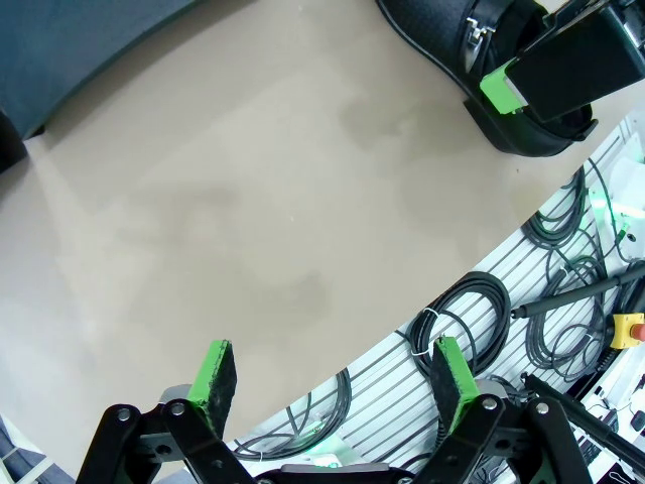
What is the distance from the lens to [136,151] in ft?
0.80

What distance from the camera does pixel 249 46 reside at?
0.25 m

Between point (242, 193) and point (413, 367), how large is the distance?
0.38 m

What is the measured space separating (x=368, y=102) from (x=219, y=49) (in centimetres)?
12.5

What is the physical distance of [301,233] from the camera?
287mm

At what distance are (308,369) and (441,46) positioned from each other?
0.967ft

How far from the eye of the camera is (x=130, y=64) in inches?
8.98

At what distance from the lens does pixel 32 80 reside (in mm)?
159

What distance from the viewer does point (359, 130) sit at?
0.913ft

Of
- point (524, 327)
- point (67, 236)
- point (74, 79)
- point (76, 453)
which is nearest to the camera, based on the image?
point (74, 79)

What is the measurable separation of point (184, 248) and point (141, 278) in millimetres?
45

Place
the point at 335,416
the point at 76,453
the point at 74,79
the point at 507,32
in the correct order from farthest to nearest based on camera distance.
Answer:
the point at 335,416 → the point at 76,453 → the point at 507,32 → the point at 74,79

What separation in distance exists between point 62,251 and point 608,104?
613 millimetres

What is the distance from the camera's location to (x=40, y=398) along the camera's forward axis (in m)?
0.26

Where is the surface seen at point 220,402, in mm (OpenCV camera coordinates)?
(-35, 54, 113)

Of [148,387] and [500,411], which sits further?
[148,387]

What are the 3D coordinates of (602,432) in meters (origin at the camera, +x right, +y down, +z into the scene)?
(0.401, 0.266, 0.355)

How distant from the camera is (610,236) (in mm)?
535

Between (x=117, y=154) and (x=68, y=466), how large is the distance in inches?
13.83

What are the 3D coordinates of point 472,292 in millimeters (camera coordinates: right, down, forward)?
(224, 70, 507)

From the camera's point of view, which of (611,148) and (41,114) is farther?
(611,148)

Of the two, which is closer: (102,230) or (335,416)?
(102,230)

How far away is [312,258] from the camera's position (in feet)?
0.96
